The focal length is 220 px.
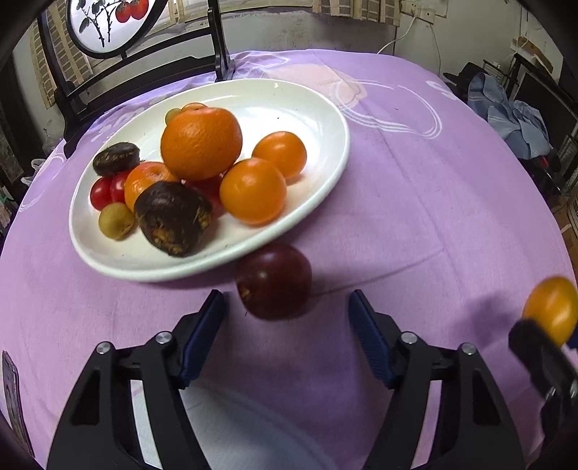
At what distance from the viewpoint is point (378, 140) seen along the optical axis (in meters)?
0.186

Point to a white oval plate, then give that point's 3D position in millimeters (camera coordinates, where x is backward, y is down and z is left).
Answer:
(307, 202), at (-108, -18, -11)

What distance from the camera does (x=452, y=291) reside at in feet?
0.378

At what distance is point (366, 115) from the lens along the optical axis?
201mm

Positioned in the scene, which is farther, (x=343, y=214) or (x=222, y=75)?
(x=222, y=75)

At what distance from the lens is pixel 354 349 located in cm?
10.6

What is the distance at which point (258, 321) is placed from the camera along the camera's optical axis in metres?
0.116

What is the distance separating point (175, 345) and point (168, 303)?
59 millimetres

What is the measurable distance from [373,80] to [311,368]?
36.2 centimetres

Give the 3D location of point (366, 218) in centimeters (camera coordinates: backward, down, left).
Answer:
(-14.7, -1.4, -5.6)

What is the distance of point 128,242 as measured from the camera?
13.3cm

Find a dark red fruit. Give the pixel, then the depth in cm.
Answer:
(274, 282), 9.7 cm

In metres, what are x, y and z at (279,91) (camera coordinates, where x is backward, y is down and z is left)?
(-0.208, -0.162, 0.006)

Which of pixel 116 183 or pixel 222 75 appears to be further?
pixel 222 75

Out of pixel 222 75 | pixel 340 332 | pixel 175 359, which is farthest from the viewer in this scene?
pixel 222 75

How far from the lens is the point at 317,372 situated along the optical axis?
10.1 centimetres

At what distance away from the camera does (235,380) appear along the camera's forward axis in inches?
3.90

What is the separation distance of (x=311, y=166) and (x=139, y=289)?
0.493 ft

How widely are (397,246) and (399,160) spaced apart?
0.289ft
